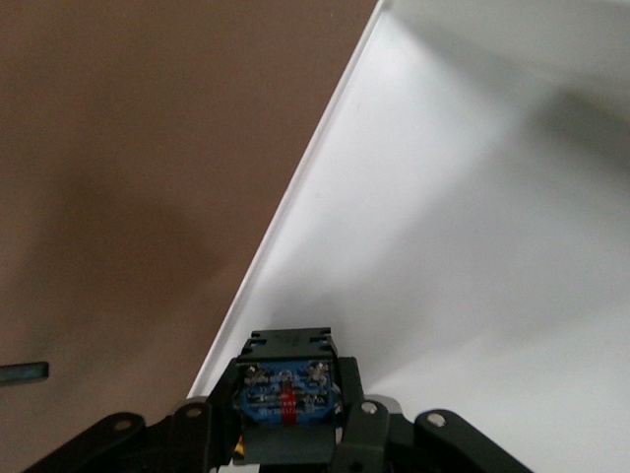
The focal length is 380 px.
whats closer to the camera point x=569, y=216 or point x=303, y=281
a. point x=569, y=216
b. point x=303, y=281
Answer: a.
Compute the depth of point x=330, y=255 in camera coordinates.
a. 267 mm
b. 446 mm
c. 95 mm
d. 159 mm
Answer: a.
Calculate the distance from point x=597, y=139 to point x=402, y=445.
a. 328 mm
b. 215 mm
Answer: b.
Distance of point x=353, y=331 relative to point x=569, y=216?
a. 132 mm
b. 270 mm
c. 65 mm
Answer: a.
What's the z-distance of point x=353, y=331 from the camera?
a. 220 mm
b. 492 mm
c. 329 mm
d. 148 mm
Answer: a.
